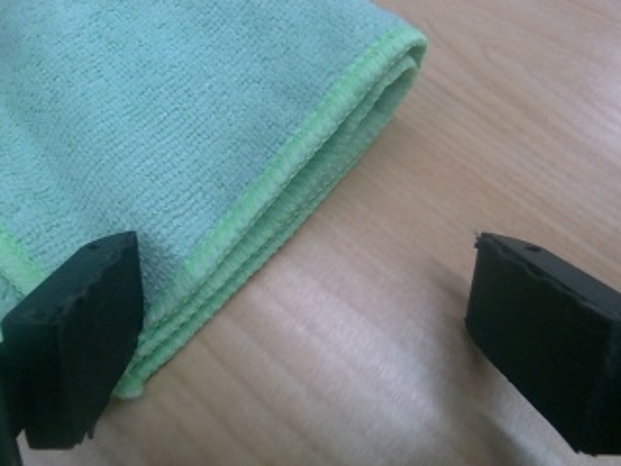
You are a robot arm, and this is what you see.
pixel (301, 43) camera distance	9.8 centimetres.
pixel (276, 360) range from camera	9.9 centimetres.
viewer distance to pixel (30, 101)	10.3 centimetres.
